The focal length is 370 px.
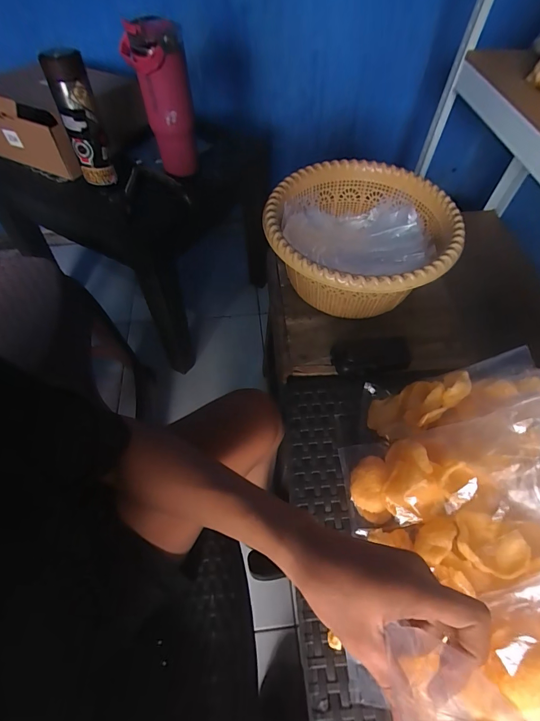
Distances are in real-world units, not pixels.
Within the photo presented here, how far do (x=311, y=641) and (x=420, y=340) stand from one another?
0.401m

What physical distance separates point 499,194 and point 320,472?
3.406 ft

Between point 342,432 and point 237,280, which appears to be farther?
point 237,280

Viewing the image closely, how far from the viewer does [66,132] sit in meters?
0.660

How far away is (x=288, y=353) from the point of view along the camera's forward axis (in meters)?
0.528

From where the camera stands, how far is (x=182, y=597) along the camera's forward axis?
47.2 centimetres

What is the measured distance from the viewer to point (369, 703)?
12.85 inches

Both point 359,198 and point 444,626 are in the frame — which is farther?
point 359,198

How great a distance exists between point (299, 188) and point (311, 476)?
1.390 ft

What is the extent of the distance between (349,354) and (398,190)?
0.280m

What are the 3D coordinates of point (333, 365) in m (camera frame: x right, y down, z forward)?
(0.091, 0.006, 0.527)

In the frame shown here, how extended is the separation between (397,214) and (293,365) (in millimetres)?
307

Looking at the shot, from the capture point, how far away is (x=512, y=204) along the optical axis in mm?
1041

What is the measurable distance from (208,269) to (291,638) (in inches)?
33.26

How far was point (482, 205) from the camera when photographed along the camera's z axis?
3.605 ft

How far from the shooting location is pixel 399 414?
43.9 centimetres

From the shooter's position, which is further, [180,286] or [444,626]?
[180,286]

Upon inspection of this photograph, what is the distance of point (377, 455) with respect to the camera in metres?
0.416

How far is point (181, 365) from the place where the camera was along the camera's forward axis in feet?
3.333

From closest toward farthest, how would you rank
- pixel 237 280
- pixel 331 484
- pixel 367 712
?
1. pixel 367 712
2. pixel 331 484
3. pixel 237 280

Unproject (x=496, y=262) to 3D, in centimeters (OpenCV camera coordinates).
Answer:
(62.2, -27.0, 101.4)

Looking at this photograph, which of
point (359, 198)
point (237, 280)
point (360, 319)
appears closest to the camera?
point (360, 319)

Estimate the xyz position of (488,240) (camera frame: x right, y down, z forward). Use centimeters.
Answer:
(61.2, -33.5, 103.7)
